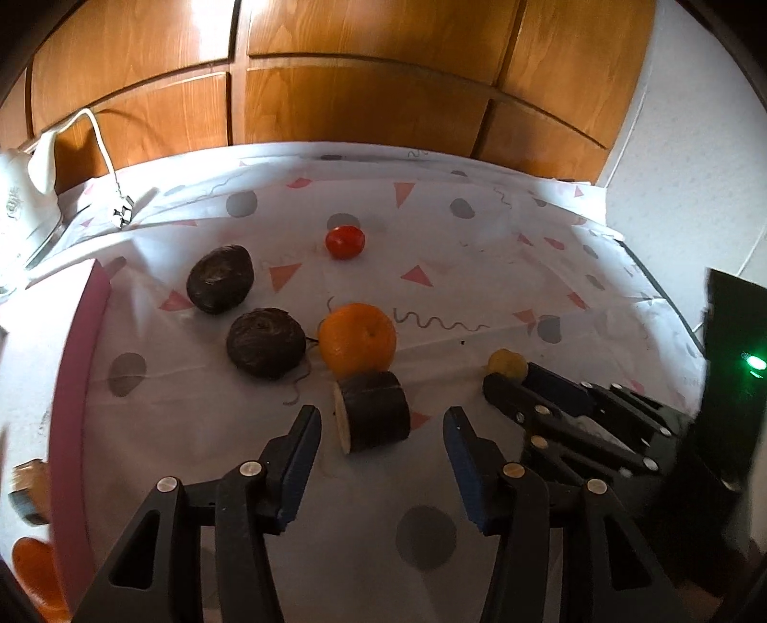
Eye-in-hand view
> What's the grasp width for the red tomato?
~3.2 centimetres
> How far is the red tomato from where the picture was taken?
~21.6 centimetres
